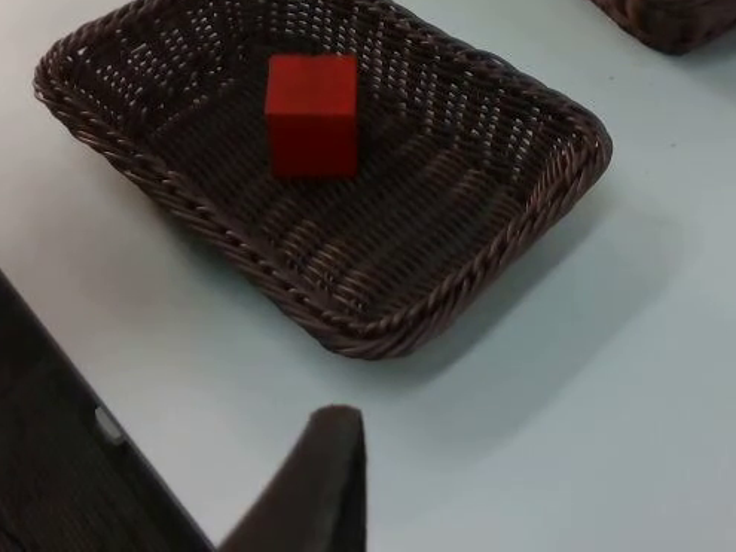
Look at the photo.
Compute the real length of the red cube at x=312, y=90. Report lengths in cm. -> approximately 6.7 cm
